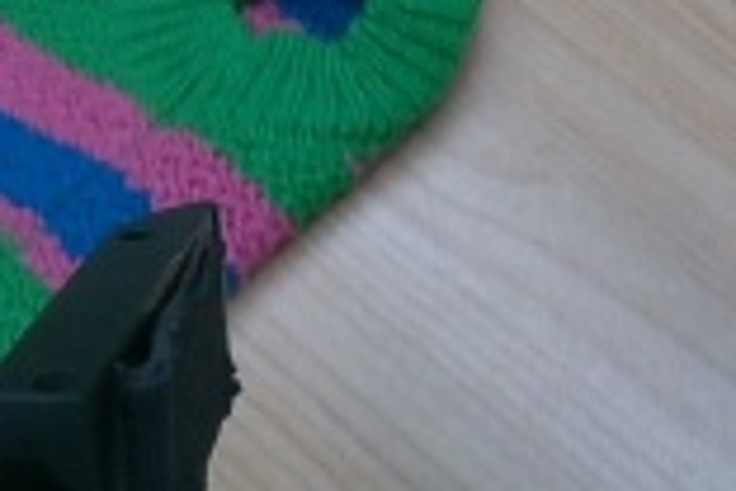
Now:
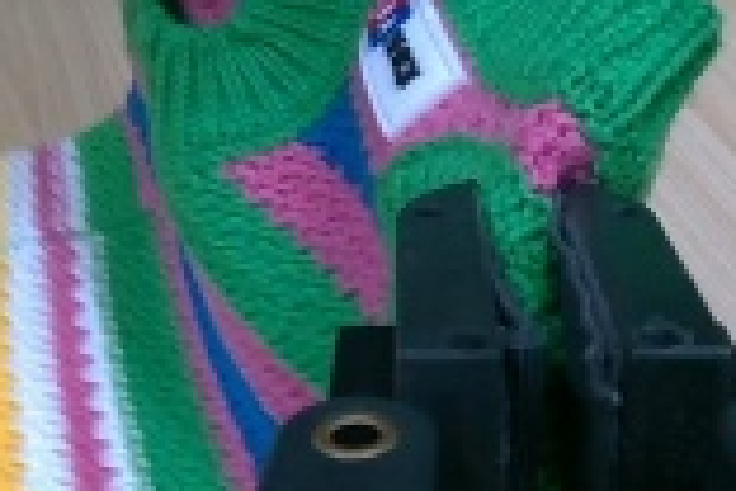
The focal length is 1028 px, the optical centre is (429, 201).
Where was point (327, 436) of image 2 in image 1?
on the gripper
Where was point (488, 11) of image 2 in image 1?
moved
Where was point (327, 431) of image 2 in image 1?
on the gripper
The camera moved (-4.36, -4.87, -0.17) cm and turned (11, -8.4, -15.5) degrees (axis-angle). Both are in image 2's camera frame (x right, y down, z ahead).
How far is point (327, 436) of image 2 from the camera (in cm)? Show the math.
In image 1: it moves with the camera, so can't triangulate
Depth ≈ 7.0 cm
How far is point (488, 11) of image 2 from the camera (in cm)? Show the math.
In image 1: it moved, so can't triangulate
Depth ≈ 14.1 cm
